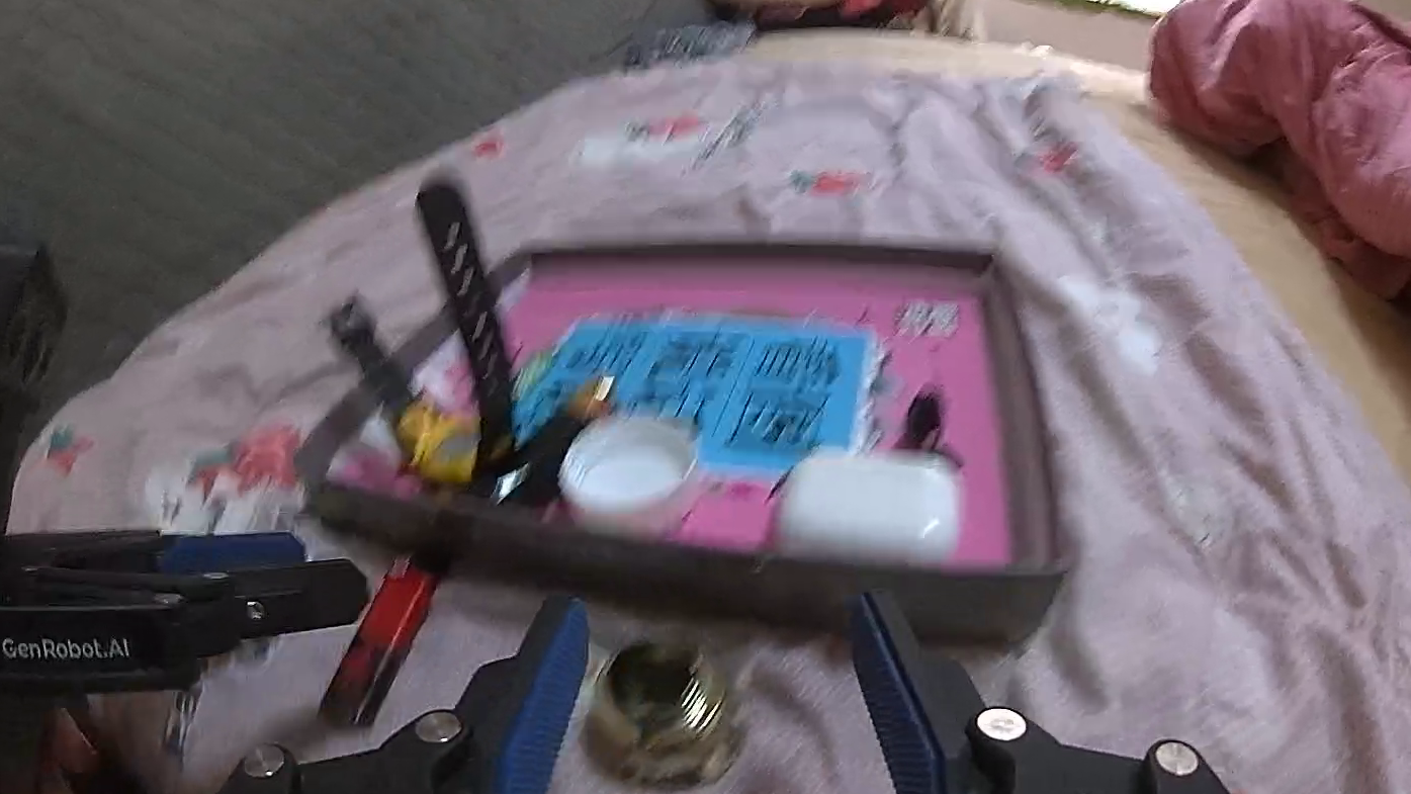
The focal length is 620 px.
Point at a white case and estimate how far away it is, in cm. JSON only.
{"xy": [873, 511], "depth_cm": 19.0}
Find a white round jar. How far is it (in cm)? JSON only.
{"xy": [625, 469], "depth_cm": 23.5}
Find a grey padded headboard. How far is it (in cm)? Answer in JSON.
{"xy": [276, 40], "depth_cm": 52.6}
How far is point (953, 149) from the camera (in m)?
0.544
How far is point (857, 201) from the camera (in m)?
0.456
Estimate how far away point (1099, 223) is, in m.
0.412
